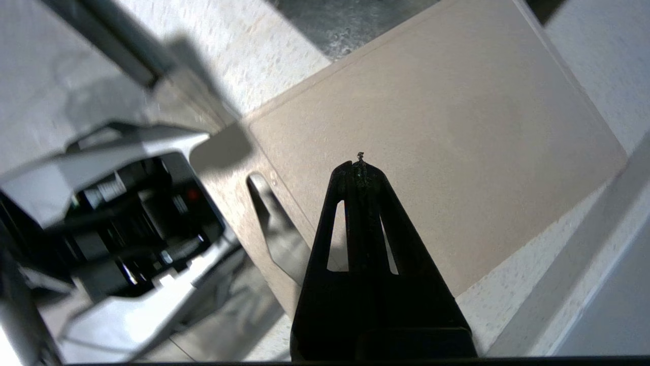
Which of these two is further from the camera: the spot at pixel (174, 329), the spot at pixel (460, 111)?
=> Looks like the spot at pixel (174, 329).
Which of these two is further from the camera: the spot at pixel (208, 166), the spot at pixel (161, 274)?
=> Looks like the spot at pixel (161, 274).
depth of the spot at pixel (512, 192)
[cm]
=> Approximately 30.7 centimeters.
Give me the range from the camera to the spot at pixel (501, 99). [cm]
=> 31.7 centimeters from the camera.
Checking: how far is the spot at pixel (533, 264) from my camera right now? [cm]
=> That's 30.2 centimeters.
